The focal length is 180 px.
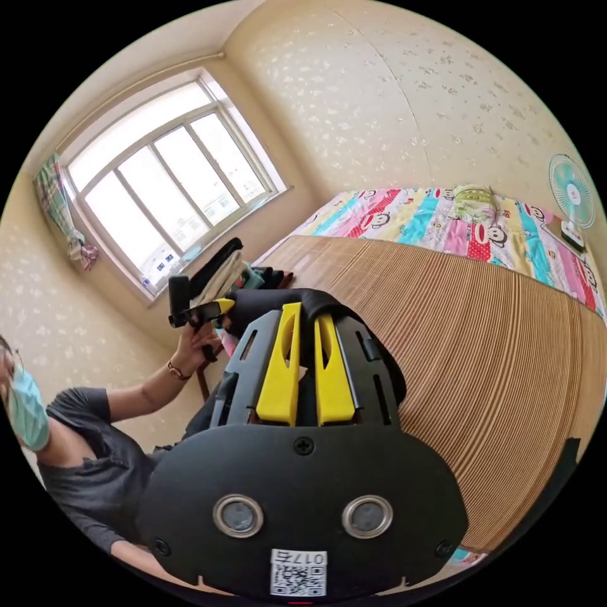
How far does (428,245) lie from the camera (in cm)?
67.8

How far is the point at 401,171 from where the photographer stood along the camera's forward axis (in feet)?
3.446

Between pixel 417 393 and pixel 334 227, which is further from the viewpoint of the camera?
pixel 334 227

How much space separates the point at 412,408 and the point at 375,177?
175.0 cm

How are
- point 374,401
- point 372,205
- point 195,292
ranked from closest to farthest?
point 374,401 → point 195,292 → point 372,205

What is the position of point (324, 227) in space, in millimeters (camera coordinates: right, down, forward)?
(159, -645, 1293)

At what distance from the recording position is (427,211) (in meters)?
0.835

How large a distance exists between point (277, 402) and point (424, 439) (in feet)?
1.534

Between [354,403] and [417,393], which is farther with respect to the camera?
[417,393]

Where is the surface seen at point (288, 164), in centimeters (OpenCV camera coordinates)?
(-17.7, -172.0, 168.0)

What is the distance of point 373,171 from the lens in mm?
1230

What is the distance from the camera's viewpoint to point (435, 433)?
0.965ft

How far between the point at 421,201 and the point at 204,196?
204.7 cm

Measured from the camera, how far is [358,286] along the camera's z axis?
0.729 metres

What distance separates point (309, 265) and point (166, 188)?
1.800 m

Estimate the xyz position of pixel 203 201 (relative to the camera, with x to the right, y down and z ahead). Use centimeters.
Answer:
(-108.8, -119.1, 154.3)

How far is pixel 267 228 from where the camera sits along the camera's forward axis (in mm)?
1852

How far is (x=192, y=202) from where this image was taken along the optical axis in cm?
146.3

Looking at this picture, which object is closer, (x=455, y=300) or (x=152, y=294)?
(x=455, y=300)

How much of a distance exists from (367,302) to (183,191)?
6.820 feet

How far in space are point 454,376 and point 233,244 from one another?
102.8cm

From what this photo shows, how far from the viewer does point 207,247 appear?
5.201 feet

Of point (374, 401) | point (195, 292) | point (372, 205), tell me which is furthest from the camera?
point (372, 205)
